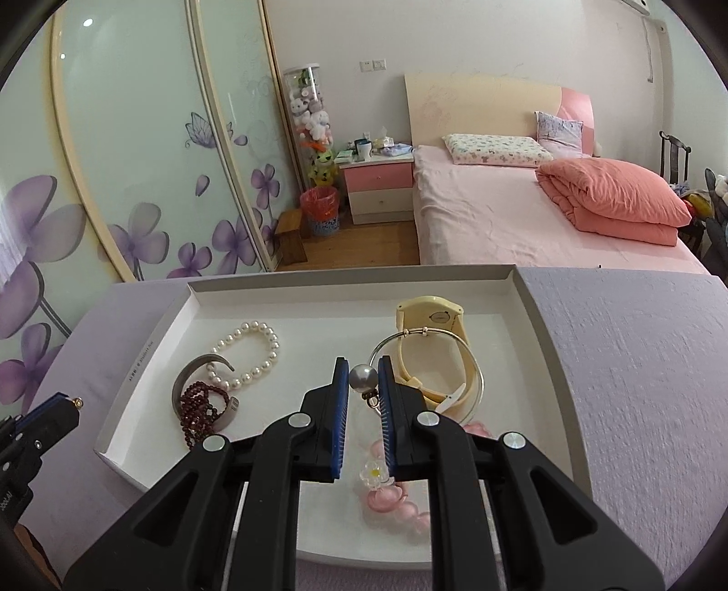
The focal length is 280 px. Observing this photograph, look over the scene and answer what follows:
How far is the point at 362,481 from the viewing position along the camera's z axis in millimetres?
131

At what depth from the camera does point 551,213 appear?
3.064 feet

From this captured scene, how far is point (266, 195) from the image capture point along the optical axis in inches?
61.79

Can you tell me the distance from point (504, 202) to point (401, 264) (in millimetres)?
663

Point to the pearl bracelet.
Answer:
(248, 352)

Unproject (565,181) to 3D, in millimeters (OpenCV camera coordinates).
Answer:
(877, -493, 910)

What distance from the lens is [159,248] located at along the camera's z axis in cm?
81.8

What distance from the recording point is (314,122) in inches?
62.76

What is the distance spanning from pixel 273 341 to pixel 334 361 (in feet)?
0.177

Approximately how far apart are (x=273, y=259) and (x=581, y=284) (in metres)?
1.636

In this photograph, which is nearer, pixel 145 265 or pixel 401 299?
pixel 401 299

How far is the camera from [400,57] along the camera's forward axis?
138.6cm

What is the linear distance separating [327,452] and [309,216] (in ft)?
5.976

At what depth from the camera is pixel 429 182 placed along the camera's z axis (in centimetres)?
126.7

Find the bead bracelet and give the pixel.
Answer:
(197,411)

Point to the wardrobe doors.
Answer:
(113, 159)

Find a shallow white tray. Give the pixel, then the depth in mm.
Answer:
[318, 293], 251 mm

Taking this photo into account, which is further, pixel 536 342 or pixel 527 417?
pixel 536 342

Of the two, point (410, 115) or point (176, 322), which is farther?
point (410, 115)

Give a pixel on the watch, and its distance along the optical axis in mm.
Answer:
(430,318), 189 mm

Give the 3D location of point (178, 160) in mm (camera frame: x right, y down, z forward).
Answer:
(-750, -547, 860)

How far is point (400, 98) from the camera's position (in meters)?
1.591
